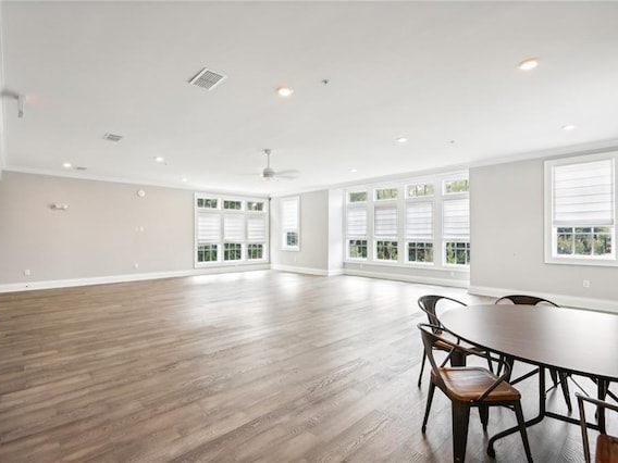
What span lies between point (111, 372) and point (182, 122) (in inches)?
125

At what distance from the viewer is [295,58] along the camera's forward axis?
9.09ft

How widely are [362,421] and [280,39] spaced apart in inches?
117

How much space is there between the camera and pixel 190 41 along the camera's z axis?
253 centimetres

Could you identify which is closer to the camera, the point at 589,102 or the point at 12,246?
the point at 589,102

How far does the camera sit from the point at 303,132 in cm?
474

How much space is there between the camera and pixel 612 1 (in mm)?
2168

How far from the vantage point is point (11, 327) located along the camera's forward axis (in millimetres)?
4377

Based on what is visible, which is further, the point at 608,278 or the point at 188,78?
the point at 608,278

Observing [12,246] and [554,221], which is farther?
[12,246]

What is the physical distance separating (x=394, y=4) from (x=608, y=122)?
4.30m

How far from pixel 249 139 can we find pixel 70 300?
15.8ft

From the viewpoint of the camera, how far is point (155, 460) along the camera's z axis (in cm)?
183

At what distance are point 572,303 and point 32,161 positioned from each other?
10.9 m

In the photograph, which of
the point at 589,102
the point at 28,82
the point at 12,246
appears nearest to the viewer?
the point at 28,82

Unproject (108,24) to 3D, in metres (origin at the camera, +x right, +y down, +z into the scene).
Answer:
(-1.49, -1.54, 2.31)

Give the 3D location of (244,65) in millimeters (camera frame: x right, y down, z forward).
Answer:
(-599, -1537, 2901)

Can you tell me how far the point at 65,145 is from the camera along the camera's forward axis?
5.37m

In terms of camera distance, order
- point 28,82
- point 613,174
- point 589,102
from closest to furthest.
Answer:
point 28,82 → point 589,102 → point 613,174

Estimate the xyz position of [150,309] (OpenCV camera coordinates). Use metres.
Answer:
(-2.79, 1.37, 5.50)

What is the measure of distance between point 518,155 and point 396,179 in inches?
118

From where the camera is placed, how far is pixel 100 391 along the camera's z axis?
8.64 ft

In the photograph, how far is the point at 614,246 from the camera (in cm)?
528
